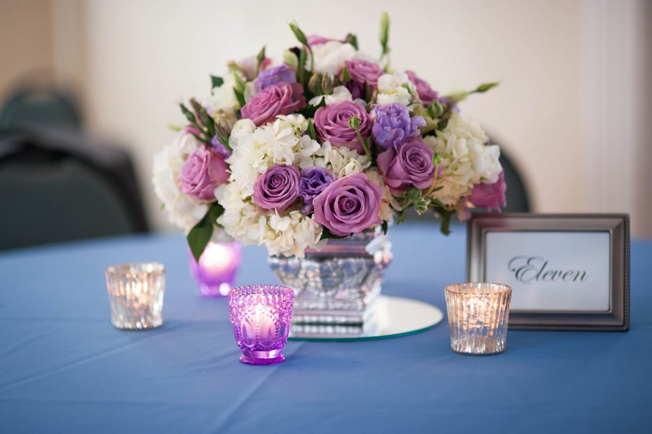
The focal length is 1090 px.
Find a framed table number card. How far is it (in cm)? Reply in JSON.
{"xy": [555, 267], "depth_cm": 123.6}
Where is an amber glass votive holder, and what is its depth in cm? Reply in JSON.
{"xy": [478, 317], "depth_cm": 111.3}
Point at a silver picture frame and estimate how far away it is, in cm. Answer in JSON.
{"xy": [560, 225], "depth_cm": 124.9}
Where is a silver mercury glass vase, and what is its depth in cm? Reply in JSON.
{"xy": [336, 279], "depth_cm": 123.8}
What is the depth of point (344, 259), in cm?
123.4
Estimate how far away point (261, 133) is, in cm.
114.1
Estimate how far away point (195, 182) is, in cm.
120.0
